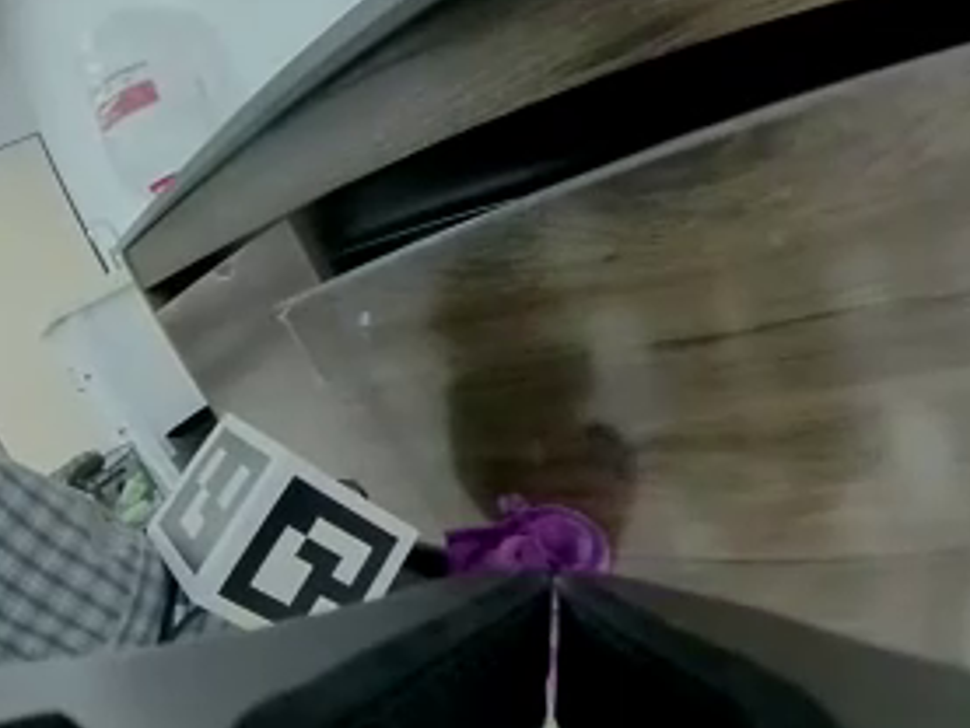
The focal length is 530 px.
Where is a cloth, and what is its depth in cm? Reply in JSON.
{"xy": [534, 540], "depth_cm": 26.7}
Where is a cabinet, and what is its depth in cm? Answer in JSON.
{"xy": [786, 295], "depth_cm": 18.3}
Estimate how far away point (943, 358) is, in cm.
16.6
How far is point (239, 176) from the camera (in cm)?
33.2
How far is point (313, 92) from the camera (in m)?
0.26
